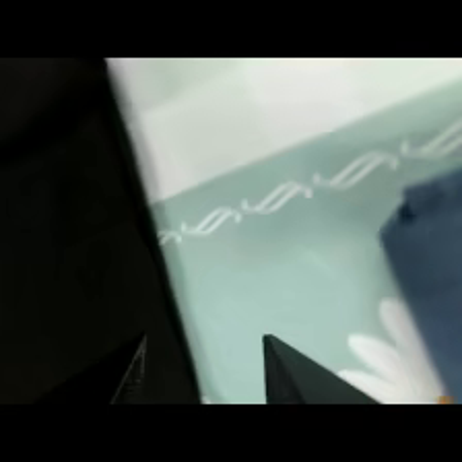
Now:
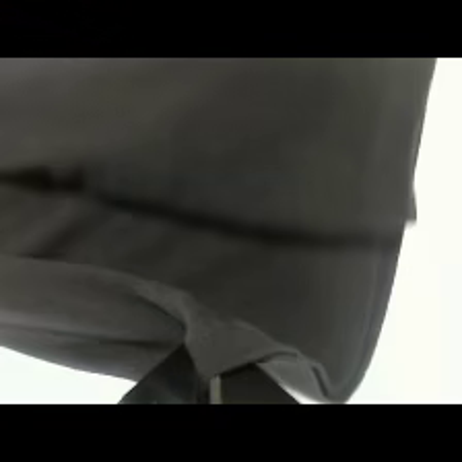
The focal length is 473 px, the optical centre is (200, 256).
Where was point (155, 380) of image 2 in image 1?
on the gripper
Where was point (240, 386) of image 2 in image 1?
on the gripper
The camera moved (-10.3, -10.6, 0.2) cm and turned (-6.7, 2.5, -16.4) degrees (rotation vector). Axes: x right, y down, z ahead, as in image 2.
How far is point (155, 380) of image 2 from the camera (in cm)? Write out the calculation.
In image 1: it moves with the camera, so can't triangulate
Estimated depth ≈ 14.4 cm
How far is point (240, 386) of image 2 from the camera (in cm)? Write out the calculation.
In image 1: it moves with the camera, so can't triangulate
Estimated depth ≈ 14.2 cm
